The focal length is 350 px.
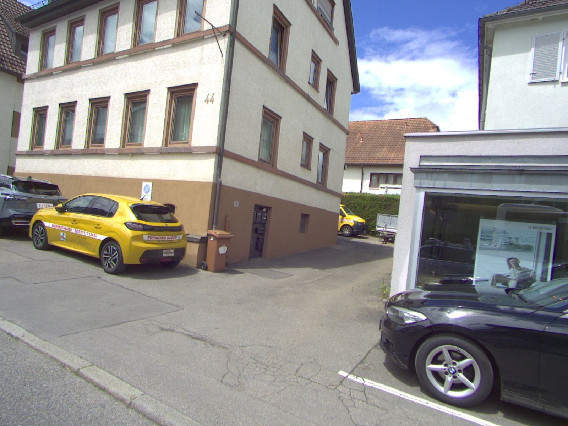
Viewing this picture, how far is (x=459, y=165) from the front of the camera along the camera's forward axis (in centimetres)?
598

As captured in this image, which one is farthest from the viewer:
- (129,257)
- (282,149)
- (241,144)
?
(282,149)

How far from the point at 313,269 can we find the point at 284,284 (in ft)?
7.74

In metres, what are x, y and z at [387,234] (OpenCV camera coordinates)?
(5.85, 1.19, 20.29)

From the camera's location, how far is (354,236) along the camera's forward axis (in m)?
23.2

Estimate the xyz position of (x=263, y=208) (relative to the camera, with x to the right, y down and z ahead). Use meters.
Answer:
(-0.65, -0.14, 10.88)

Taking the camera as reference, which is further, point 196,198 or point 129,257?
point 196,198

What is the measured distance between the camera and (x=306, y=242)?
13.5 m

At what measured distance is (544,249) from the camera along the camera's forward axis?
5.14 metres

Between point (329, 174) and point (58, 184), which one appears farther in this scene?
point (329, 174)

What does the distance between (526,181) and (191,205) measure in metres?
6.75

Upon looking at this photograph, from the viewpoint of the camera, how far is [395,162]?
28094mm

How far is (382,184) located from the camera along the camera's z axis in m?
28.9

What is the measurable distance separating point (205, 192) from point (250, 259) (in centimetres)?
274

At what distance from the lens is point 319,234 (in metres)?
14.5

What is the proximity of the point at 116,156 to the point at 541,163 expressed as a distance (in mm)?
10153

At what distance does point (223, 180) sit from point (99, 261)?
11.1 feet

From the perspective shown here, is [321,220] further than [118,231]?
Yes

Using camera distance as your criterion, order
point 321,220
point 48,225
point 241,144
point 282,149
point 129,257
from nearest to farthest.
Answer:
point 129,257 → point 48,225 → point 241,144 → point 282,149 → point 321,220

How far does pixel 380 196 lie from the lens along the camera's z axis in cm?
2334

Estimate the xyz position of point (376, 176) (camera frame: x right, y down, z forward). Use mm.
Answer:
(7520, -2821, 29149)

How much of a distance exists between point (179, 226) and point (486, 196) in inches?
221

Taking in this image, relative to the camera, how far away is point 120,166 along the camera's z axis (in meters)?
10.2
